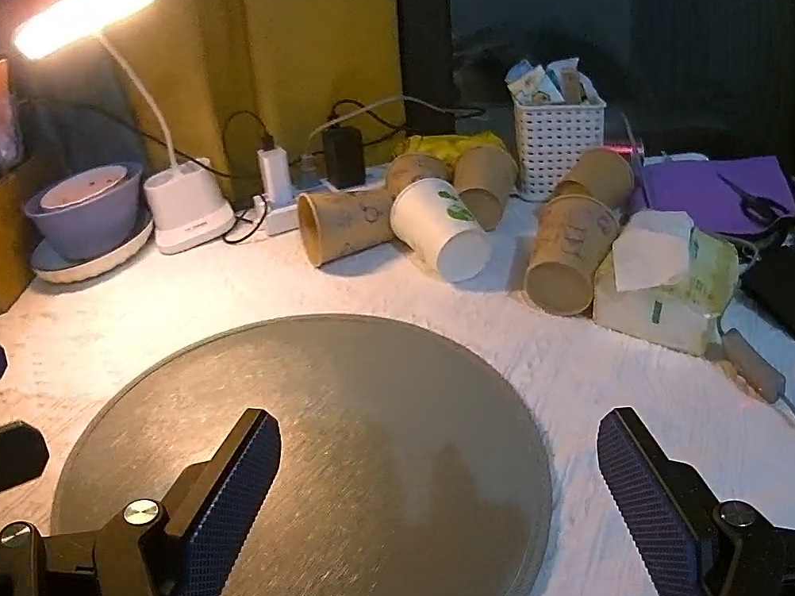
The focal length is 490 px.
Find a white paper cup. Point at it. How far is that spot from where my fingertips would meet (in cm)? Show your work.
Where the fingertips would meet: at (442, 416), depth ≈ 12.9 cm
White paper cup: at (434, 221), depth ≈ 41.1 cm
Forward = object depth - fingertip depth = 41.1 - 12.9 = 28.2 cm
Right of the fingertips ≈ -0.4 cm
Down from the fingertips ≈ -8.7 cm
Total distance = sqrt(forward^2 + right^2 + down^2) = sqrt(28.2^2 + (-0.4)^2 + (-8.7)^2) = 29.5 cm
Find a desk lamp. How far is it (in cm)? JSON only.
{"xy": [191, 210], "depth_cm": 52.7}
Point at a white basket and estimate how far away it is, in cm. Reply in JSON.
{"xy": [553, 135], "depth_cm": 51.3}
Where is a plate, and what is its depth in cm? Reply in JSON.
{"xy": [50, 267], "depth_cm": 44.1}
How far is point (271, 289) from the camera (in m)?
0.430
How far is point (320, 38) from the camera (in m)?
0.509
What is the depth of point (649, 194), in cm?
48.6
